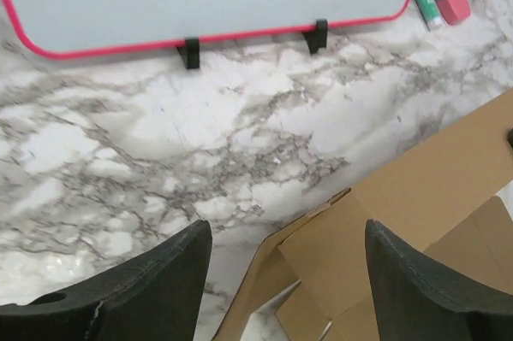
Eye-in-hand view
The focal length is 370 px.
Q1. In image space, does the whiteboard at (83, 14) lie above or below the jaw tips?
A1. above

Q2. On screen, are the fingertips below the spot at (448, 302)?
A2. no

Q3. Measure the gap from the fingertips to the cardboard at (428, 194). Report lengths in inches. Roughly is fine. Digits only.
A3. 5

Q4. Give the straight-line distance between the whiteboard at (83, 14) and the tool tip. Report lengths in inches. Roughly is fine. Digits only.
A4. 11

